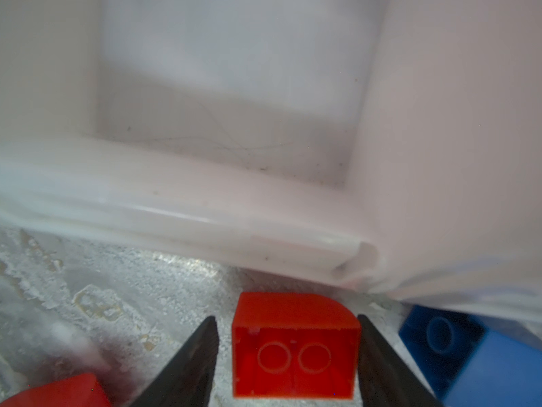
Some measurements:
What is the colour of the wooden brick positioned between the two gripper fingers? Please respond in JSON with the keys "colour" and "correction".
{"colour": "red", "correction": "The brick appears to be plastic rather than wooden."}
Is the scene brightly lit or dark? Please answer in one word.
Bright
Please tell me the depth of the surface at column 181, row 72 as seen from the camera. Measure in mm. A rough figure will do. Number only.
86
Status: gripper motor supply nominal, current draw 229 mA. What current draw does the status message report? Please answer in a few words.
229 mA
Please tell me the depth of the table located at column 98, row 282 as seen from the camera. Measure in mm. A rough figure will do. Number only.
111
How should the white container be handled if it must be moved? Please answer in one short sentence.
It should be gripped gently by a wall or rim and kept level so that it does not tip.
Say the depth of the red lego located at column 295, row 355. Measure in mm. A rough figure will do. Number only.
90
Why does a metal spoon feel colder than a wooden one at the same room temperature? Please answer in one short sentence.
Metal conducts heat away from the hand more quickly than wood does.
